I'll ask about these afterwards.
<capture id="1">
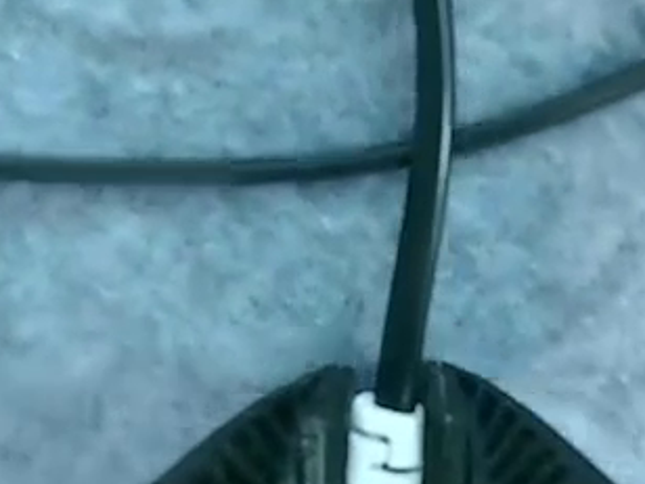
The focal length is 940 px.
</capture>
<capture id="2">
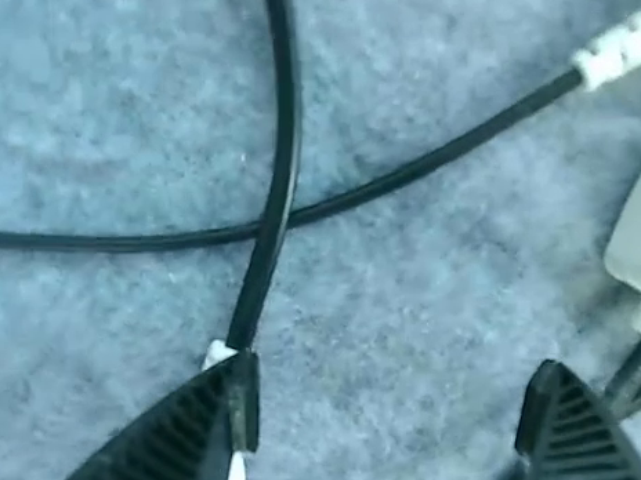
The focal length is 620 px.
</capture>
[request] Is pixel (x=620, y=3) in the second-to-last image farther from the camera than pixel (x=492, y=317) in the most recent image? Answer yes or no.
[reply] no
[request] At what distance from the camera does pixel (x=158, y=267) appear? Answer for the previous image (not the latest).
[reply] about 118 mm
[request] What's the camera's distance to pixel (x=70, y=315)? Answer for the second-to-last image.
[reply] about 121 mm
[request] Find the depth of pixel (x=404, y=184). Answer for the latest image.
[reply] about 122 mm
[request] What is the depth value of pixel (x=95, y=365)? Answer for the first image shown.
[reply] about 123 mm
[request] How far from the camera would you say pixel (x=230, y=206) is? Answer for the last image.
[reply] about 122 mm
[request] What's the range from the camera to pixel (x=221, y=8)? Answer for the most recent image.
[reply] about 117 mm
